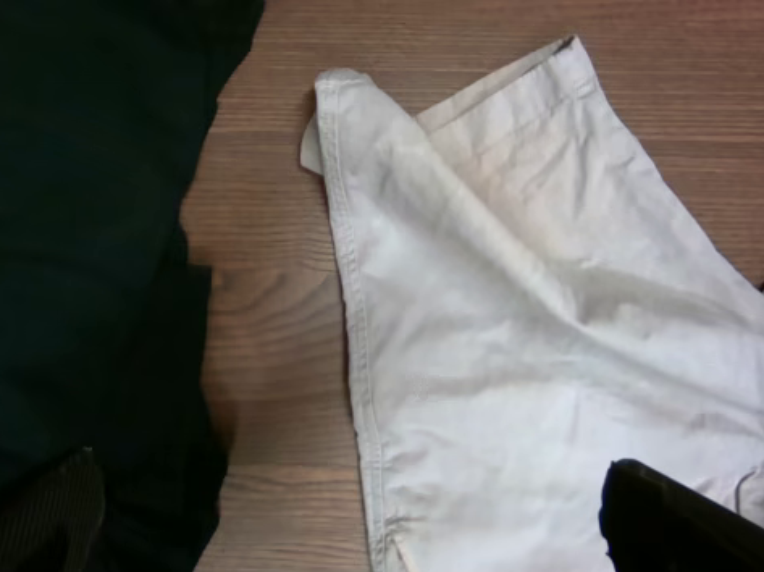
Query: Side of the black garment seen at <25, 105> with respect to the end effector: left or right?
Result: Left, judging by the image.
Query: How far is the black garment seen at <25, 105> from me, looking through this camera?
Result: The black garment seen at <25, 105> sits about 12 in away.
